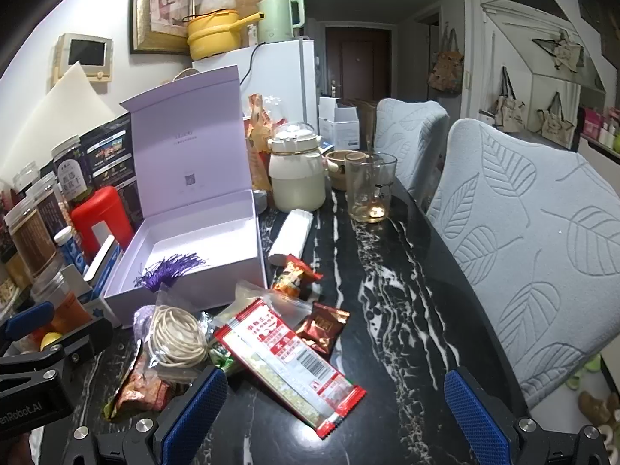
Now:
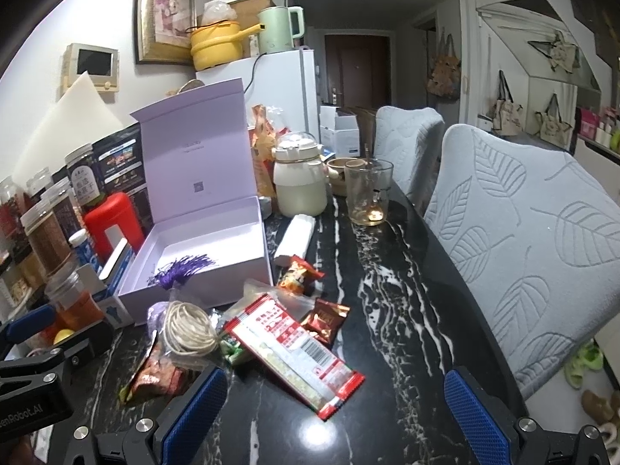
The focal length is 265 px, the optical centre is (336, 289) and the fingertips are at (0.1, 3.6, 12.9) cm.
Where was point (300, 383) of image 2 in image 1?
[297, 398]
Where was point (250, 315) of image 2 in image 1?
[242, 322]
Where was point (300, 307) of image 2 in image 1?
[296, 312]
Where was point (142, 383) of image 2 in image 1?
[126, 399]
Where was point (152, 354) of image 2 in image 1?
[137, 367]
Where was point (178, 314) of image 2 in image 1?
[164, 320]
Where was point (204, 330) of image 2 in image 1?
[193, 337]
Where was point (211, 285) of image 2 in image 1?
[201, 286]
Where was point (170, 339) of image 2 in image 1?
[156, 350]
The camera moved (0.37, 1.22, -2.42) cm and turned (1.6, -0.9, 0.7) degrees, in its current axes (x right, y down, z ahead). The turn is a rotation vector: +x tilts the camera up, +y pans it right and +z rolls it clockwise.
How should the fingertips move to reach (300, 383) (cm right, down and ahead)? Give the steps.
In image 1: (297, 398)
Lens distortion: too large to triangulate
Depth by eye ≈ 23.1 cm
Right of the camera ≈ -3.3 cm
Down from the camera ≈ 8.6 cm
From the fingertips = (right, down, depth) - fingertips = (-3.3, 8.6, 23.1) - (0.1, 3.6, 12.9) = (-3.4, 5.0, 10.2) cm
Is that point where the fingertips would close? no
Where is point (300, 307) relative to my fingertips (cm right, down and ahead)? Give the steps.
In image 1: (296, 312)
Lens distortion: small
Without the rotation = (296, 312) rotated by (-1.6, 0.9, -0.7) degrees = (300, 320)
Shift in y = 320 - 307 = 13 px
Pixels from centre = 320 - 289 = 31 px
Depth = (focal length * move down - pixels from centre * move ahead) / shift = (265 * 1.22 - 31 * (-2.42)) / 13 = (323.3 - (-75.02)) / 13 = 398.32 / 13 = 30.6 cm
Right of the camera = (x - centre x) * depth / focal length = (300 - 336) * 30.6 / 265 = -4.2 cm
Down from the camera = (y - centre y) * depth / focal length = (307 - 289) * 30.6 / 265 = 2.1 cm
From the fingertips = (right, down, depth) - fingertips = (-4.2, 2.1, 30.6) - (0.1, 3.6, 12.9) = (-4.3, -1.5, 17.7) cm
Is that point where the fingertips would close? no
